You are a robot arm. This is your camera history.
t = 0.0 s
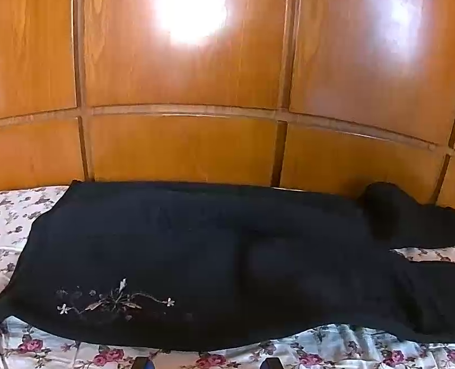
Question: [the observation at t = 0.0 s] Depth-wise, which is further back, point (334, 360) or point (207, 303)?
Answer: It's point (207, 303).

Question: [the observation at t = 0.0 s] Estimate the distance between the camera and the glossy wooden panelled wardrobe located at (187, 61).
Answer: Its depth is about 58.3 cm.

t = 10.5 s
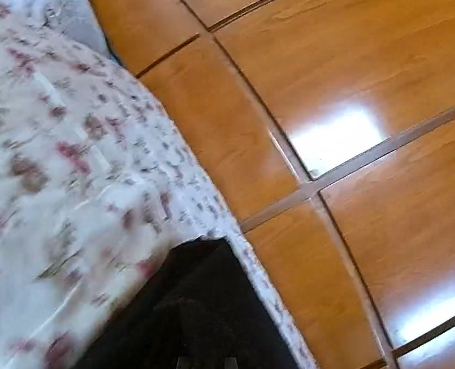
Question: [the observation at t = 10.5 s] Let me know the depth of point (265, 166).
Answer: Maybe 62.2 cm.

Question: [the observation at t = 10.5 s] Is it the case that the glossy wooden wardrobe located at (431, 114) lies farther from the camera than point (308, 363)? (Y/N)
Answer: Y

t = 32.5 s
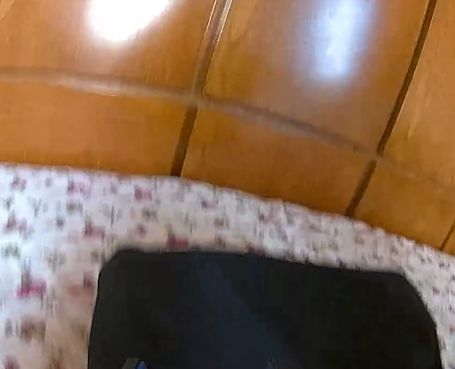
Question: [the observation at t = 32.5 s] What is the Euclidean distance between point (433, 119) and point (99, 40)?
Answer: 67.2 cm

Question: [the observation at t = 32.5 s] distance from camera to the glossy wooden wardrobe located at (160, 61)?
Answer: Looks like 50.9 cm.

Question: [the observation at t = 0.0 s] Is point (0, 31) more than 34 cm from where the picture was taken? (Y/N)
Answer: Y

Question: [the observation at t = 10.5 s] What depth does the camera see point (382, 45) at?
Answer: I'd say 58.3 cm.

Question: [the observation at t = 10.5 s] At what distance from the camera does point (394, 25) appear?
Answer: The depth is 57.8 cm.

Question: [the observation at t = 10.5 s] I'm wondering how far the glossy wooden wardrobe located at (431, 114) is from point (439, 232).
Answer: It comes to 22.9 cm.

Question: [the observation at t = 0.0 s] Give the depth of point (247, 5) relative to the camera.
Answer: Roughly 53.9 cm from the viewpoint.

